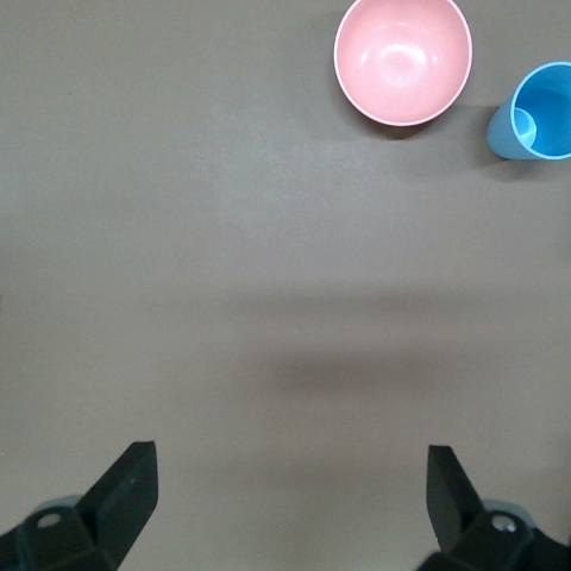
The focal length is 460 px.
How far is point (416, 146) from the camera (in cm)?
51.2
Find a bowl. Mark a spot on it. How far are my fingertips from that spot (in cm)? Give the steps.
Where the fingertips would meet: pixel (296, 454), depth ~ 16.4 cm
Bowl: pixel (401, 50), depth ~ 48.0 cm
Ahead = object depth - fingertip depth = 48.0 - 16.4 = 31.6 cm
Right of the fingertips ~ 8.9 cm
Down from the fingertips ~ -30.8 cm
Total distance = sqrt(ahead**2 + right**2 + down**2) = sqrt(31.6**2 + 8.9**2 + (-30.8)**2) = 45.0 cm
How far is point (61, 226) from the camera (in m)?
0.528
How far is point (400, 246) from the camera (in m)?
0.528
